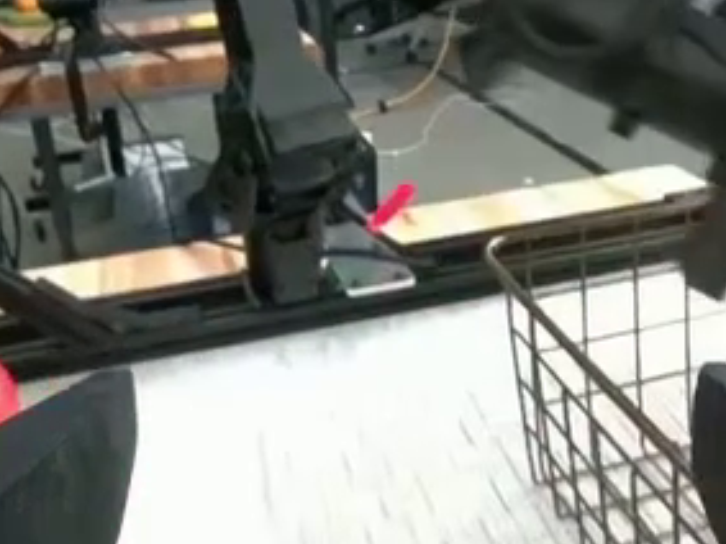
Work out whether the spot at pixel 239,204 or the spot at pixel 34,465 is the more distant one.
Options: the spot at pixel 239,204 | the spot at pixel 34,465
the spot at pixel 239,204
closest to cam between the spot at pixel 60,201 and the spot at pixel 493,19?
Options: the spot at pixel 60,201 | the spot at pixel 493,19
the spot at pixel 493,19
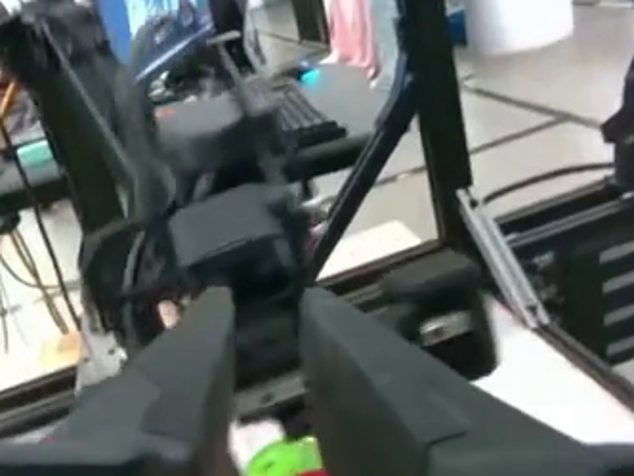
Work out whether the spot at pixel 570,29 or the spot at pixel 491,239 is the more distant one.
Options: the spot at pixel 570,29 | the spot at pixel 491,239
the spot at pixel 570,29
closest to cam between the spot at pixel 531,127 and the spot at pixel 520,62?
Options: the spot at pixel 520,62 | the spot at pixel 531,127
the spot at pixel 531,127
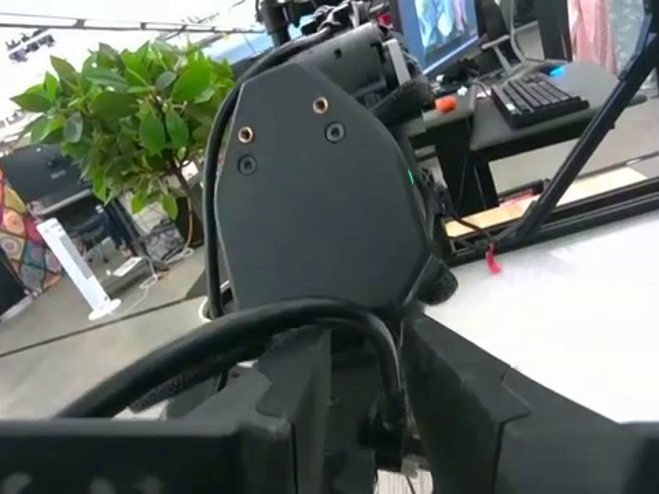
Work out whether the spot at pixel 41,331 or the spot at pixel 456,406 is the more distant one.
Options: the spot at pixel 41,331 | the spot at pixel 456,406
the spot at pixel 41,331
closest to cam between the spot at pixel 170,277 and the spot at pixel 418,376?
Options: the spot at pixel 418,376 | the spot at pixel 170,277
the spot at pixel 418,376
